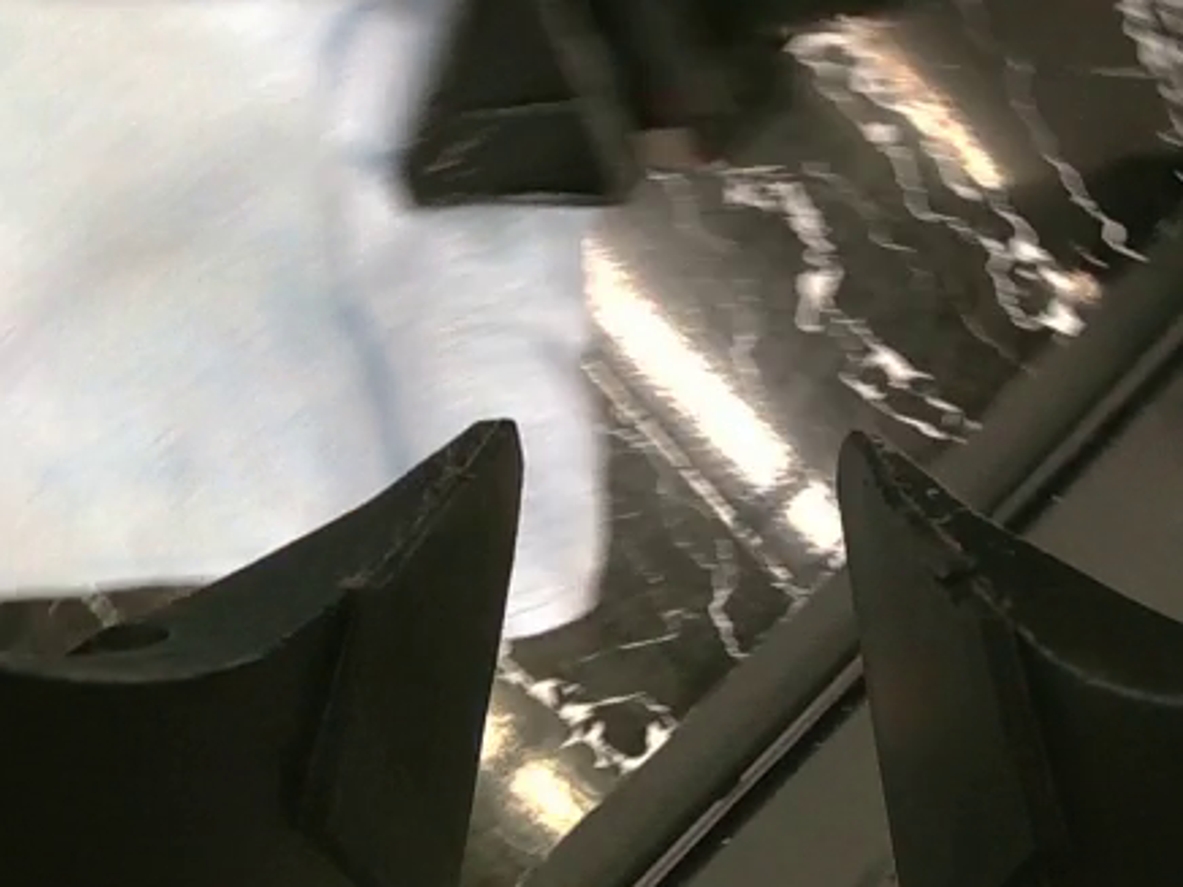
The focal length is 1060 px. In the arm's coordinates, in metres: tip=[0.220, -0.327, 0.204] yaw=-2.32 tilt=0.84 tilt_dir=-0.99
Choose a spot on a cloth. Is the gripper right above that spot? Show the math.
Cloth: pixel (150, 321)
Where the gripper would land: (534, 357)
Offset right in the image ≈ -0.106 m
Offset up in the image ≈ 0.012 m
Image right, in the arm's axes = (cos(yaw), sin(yaw)) = (cos(-2.32), sin(-2.32)) = (-0.681, -0.732)
Image up, in the arm's axes = (-sin(yaw), cos(yaw)) = (0.732, -0.681)
Move = offset right × image right + offset up × image up = -0.106 × (-0.681, -0.732) + 0.012 × (0.732, -0.681) = (0.081, 0.069) m
Goal = tip + move = (0.220, -0.327) + (0.081, 0.069) = (0.301, -0.258) m
Distance to move = √(0.081² + 0.069²) = 0.106 m
Lined up (within 0.02 m)? 0.106 ≥ 0.02, so no
